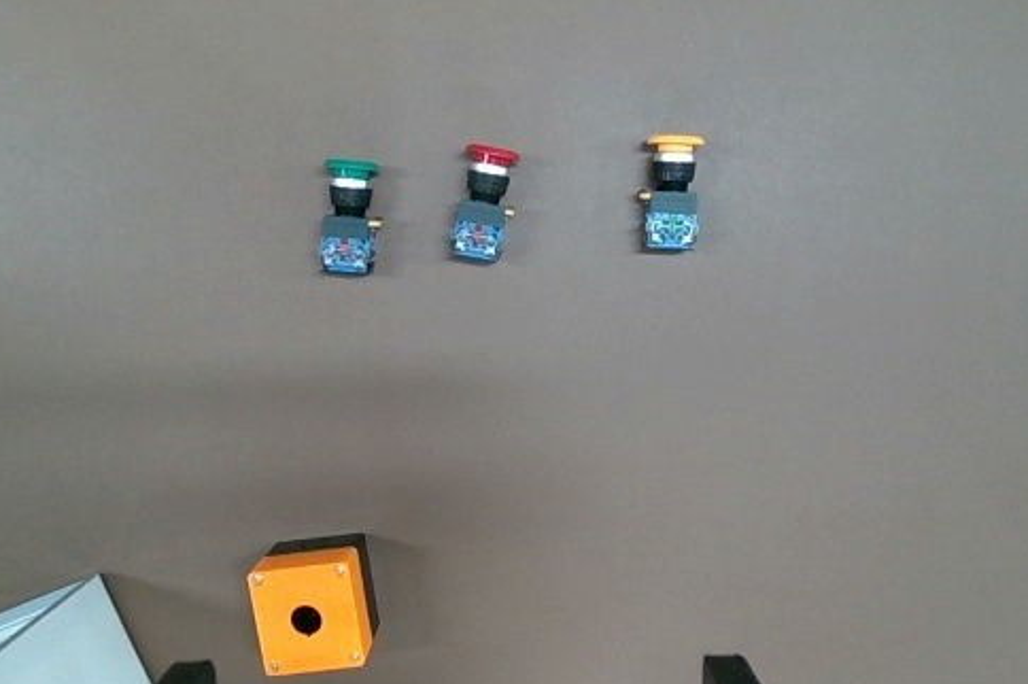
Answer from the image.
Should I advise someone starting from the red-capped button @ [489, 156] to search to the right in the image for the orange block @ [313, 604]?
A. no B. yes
A. no
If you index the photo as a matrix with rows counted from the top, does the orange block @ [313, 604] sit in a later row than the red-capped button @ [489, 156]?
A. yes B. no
A. yes
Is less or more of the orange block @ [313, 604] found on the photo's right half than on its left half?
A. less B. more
A. less
